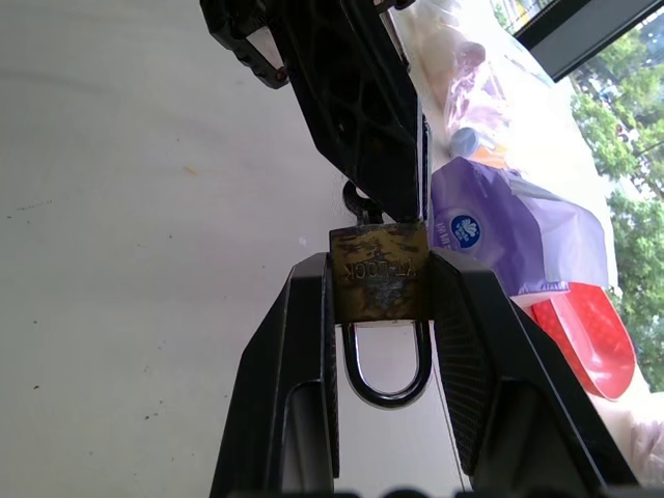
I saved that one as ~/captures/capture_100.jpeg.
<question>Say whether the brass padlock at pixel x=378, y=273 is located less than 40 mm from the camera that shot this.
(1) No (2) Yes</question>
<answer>1</answer>
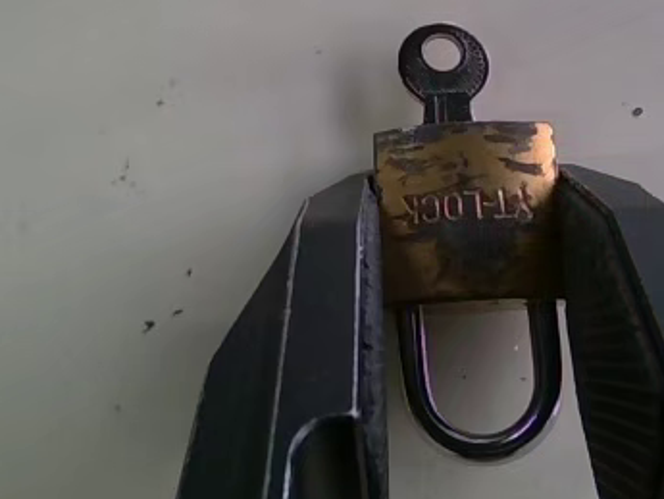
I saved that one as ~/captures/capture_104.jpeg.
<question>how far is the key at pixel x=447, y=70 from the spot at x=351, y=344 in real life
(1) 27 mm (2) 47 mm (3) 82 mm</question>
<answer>2</answer>
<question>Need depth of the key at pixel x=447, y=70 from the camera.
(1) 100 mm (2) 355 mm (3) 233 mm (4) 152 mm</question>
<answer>1</answer>
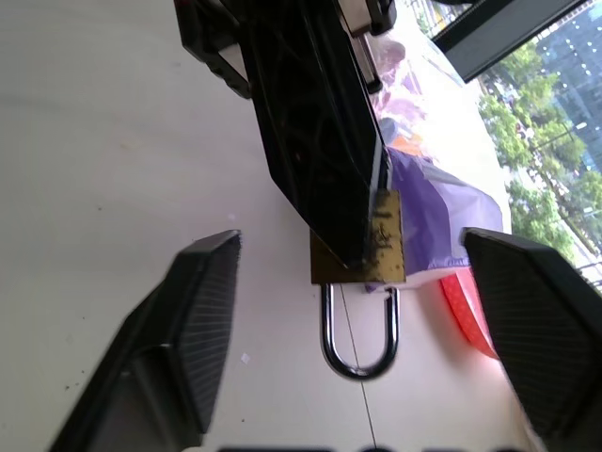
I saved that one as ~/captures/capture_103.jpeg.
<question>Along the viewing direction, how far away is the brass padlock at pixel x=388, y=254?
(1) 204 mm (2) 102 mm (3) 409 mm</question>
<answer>2</answer>
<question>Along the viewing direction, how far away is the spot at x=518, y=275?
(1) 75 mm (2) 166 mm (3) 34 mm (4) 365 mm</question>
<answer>1</answer>
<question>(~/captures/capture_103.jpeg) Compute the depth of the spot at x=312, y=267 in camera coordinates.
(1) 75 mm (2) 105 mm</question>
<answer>2</answer>
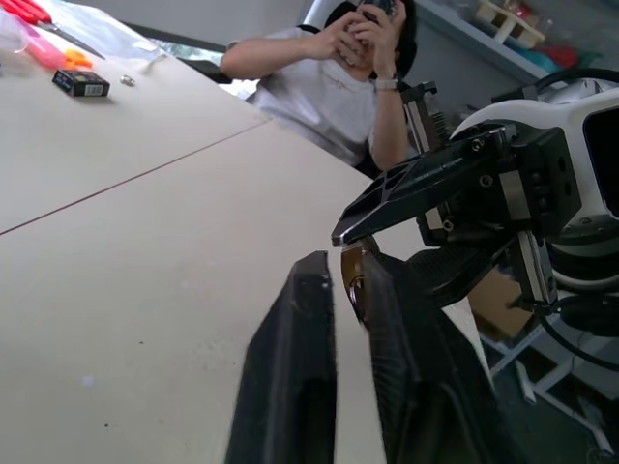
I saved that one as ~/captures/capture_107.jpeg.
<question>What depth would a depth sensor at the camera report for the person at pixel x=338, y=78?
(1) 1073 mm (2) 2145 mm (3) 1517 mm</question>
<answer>1</answer>
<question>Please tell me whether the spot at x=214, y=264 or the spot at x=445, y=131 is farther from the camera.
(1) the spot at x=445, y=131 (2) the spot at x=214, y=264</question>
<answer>2</answer>
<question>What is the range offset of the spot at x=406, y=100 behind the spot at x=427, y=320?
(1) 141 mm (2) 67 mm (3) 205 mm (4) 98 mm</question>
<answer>4</answer>
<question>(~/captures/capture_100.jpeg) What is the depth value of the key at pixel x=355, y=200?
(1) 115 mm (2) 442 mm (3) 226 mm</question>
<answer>1</answer>
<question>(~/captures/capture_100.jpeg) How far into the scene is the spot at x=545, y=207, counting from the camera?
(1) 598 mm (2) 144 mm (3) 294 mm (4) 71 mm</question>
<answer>3</answer>
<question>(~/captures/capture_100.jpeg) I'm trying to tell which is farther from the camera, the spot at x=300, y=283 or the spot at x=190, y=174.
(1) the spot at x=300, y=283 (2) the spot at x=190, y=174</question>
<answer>2</answer>
